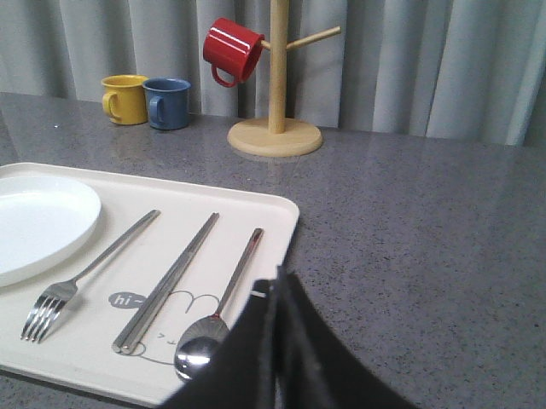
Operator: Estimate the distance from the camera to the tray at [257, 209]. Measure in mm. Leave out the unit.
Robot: 465
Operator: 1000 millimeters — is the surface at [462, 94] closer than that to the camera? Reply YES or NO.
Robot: YES.
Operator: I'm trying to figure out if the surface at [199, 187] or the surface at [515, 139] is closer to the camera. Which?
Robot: surface at [199, 187]
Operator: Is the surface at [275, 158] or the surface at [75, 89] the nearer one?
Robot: surface at [275, 158]
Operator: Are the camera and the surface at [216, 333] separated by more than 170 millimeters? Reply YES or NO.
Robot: YES.
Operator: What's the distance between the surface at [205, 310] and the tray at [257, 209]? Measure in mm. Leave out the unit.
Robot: 158
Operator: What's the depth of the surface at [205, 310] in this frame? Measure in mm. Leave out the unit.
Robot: 331
